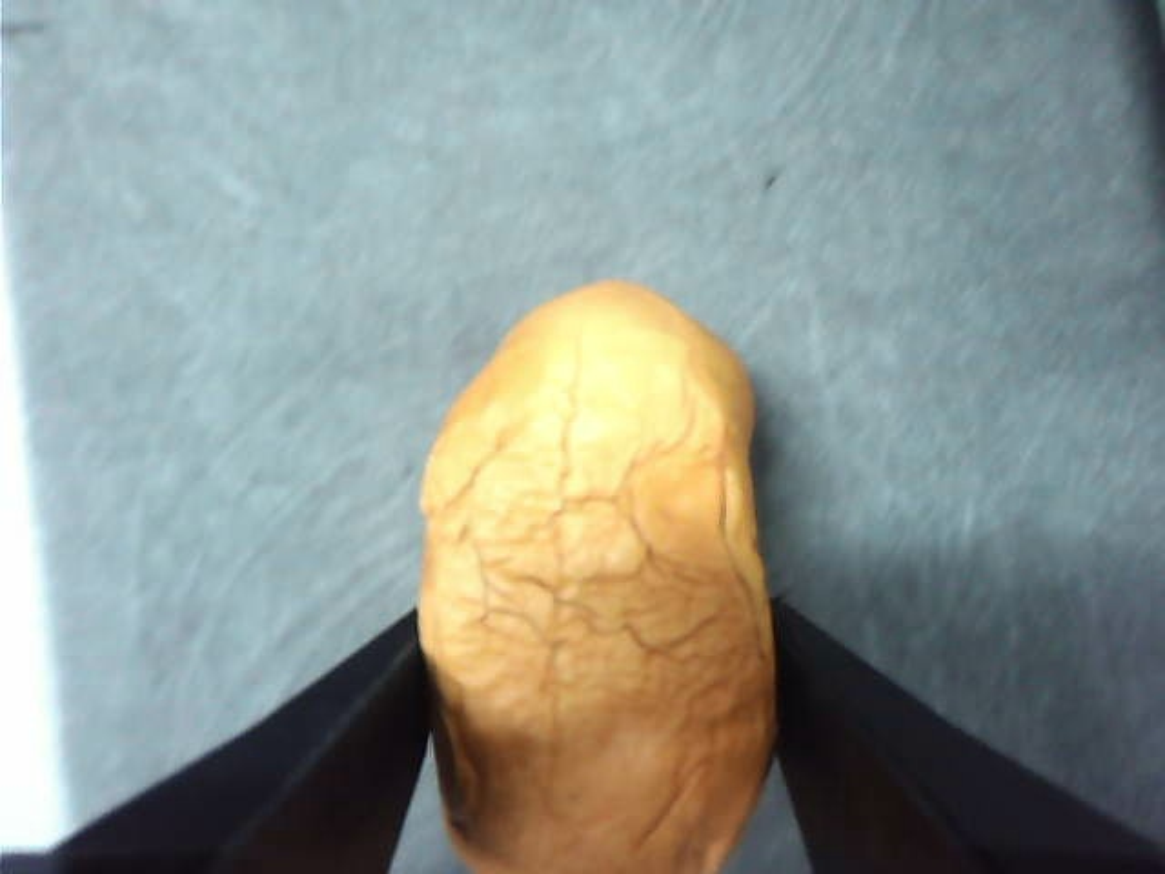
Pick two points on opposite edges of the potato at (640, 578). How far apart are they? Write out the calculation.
Actual size ≈ 4.3 cm
Edge pixels: (423, 578), (765, 578)
Size in pixels = 765 − 423 = 342 px
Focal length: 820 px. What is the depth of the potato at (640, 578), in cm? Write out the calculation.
Distance = focal length × actual size / size in pixels = 820 × 4.3 / 342 = 10.3 cm
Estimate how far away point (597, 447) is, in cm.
10.0
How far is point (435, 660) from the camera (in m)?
0.10
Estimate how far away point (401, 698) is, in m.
0.10
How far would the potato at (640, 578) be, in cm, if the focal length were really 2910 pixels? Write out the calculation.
Distance = focal length × actual size / size in pixels = 2910 × 4.3 / 342 = 36.6 cm
